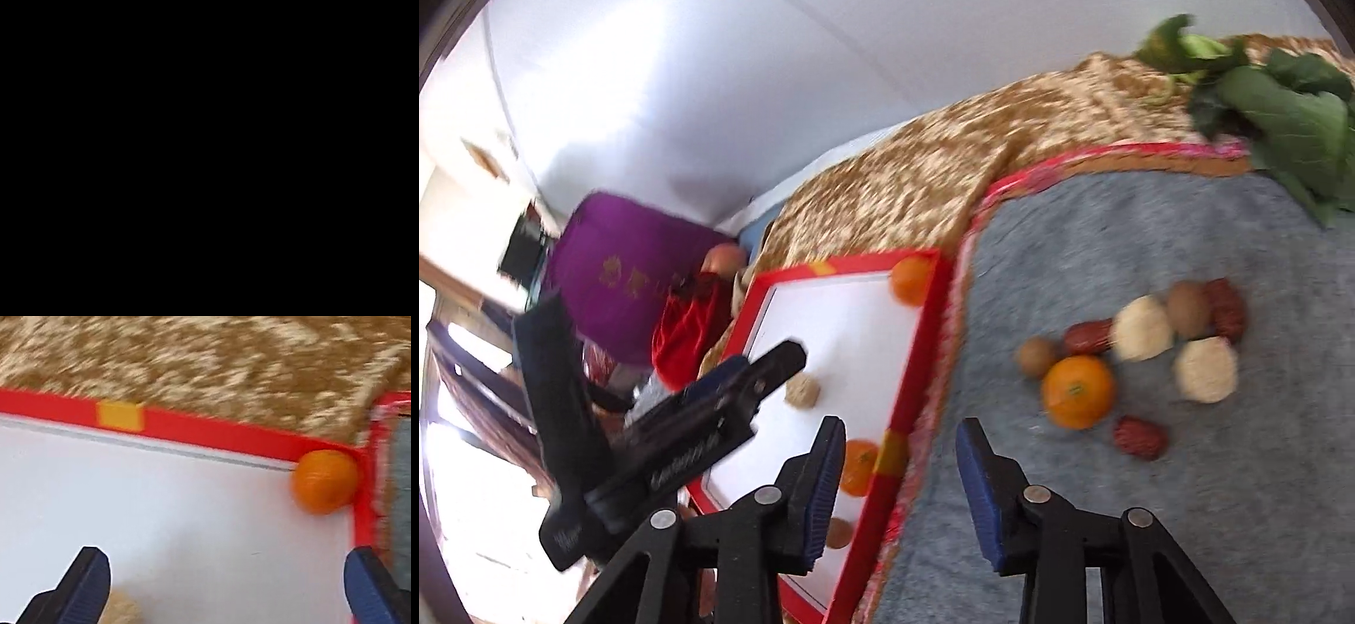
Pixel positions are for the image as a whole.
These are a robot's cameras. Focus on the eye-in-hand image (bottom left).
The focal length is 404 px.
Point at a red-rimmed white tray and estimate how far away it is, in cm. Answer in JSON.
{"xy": [220, 428], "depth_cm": 21.5}
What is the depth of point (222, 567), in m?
0.191
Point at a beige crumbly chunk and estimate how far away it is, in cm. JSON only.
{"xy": [115, 623], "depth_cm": 15.3}
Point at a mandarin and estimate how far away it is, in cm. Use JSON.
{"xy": [325, 479], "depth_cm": 19.3}
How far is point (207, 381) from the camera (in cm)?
25.5
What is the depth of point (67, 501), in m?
0.204
